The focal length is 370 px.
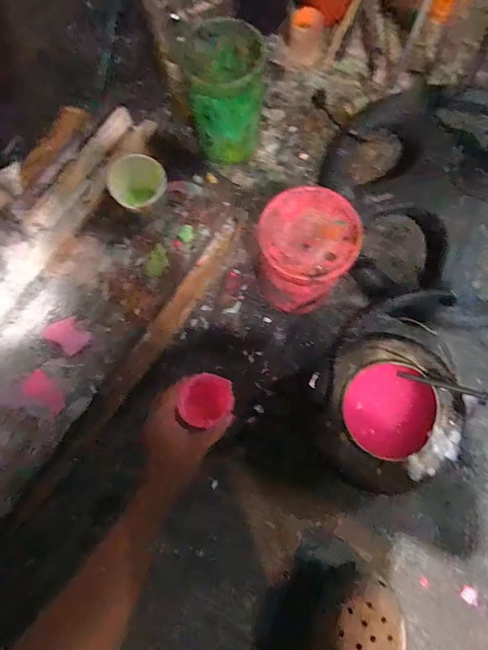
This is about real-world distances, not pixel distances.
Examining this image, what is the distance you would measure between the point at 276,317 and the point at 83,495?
0.425 m

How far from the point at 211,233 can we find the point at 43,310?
32.6 cm

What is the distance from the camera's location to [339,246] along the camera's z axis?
1.577 feet

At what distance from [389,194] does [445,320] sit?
9.43 inches

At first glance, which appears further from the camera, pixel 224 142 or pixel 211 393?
pixel 224 142

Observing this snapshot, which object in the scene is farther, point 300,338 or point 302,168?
point 302,168

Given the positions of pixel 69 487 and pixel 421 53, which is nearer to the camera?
pixel 69 487

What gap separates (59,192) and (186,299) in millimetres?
306

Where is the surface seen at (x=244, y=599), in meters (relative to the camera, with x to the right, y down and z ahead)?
(0.000, 0.392, 0.526)

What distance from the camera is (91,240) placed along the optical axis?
65.4 cm

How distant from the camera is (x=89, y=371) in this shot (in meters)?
0.610

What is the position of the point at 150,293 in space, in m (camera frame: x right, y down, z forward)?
(-0.163, -0.056, 0.646)

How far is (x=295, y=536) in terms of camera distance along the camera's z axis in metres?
0.559

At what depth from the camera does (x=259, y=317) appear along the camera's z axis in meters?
0.650

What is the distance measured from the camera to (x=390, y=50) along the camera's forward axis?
78.2 cm

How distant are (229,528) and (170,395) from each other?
0.236m

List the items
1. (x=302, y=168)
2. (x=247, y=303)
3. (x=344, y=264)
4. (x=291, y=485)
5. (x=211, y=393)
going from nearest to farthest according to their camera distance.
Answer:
(x=344, y=264) < (x=211, y=393) < (x=291, y=485) < (x=247, y=303) < (x=302, y=168)

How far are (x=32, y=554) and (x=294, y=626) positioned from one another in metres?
0.396

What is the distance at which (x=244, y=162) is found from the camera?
28.40 inches

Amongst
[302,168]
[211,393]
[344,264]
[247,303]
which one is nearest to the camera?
[344,264]

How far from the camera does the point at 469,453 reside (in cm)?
58.7

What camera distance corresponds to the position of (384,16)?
79.7 centimetres

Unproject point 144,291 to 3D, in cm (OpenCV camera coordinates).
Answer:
(-17.4, -5.9, 64.3)
